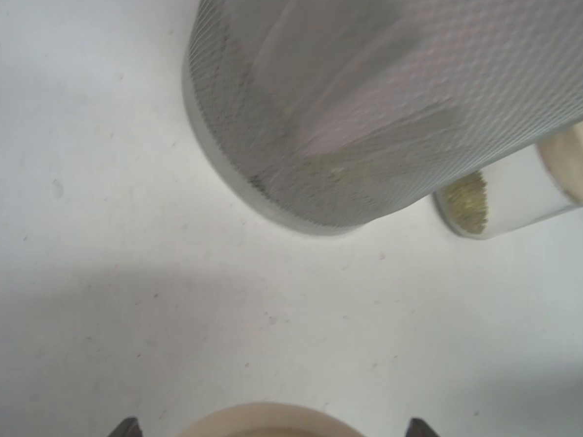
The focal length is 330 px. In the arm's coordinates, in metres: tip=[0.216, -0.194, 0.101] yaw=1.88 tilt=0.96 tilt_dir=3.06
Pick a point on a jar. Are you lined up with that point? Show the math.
Jar: at (570, 169)
Spot straight below the gripper: (168, 409)
Gap right in the picture ≈ 0.227 m
Gap up in the picture ≈ 0.135 m
Picture right, in the arm's axes = (cos(yaw), sin(yaw)) = (cos(1.88), sin(1.88)) = (-0.304, 0.953)
Picture up, in the arm's axes = (-sin(yaw), cos(yaw)) = (-0.953, -0.304)
Move = gap right × picture right + gap up × picture up = 0.227 × (-0.304, 0.953) + 0.135 × (-0.953, -0.304) = (-0.198, 0.175) m
Goal = tip + move = (0.216, -0.194) + (-0.198, 0.175) = (0.018, -0.019) m
Length of the move = √((-0.198)² + 0.175²) = 0.264 m
Lined up (within 0.02 m)? 0.264 ≥ 0.02, so no
